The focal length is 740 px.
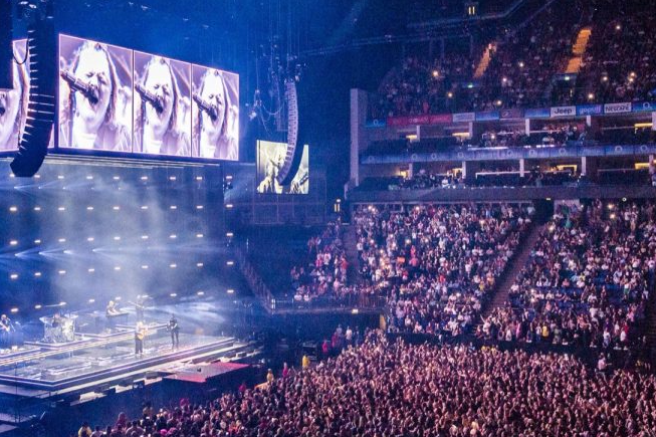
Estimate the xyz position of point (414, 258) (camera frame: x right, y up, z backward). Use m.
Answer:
(3.37, -1.56, -29.09)

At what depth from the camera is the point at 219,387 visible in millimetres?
19686

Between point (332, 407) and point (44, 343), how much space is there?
11.6 m

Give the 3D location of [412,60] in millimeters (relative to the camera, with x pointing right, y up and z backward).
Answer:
(4247, 7960, -37335)

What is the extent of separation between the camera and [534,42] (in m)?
35.6

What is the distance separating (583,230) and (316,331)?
34.9ft

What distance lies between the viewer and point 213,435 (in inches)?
498

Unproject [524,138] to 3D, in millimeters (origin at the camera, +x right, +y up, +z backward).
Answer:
(8724, 3573, -33018)

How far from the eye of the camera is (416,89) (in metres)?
36.1

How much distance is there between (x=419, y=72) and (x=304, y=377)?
23.2 meters

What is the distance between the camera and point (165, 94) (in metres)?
20.9

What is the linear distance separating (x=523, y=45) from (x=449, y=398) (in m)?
25.4

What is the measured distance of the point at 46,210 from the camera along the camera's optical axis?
22.8m

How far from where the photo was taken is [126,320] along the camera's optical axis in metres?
25.0

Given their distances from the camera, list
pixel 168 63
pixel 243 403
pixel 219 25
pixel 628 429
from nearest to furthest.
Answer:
pixel 628 429 → pixel 243 403 → pixel 168 63 → pixel 219 25

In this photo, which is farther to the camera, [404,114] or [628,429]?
[404,114]

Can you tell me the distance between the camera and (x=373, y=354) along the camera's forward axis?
19.1 meters

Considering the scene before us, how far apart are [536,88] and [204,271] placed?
675 inches

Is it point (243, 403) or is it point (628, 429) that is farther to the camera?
point (243, 403)

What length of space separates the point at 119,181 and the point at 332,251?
31.1 feet

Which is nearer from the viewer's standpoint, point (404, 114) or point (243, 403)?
point (243, 403)

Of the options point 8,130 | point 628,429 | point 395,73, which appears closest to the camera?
point 628,429

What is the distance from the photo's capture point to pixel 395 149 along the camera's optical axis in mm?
35180
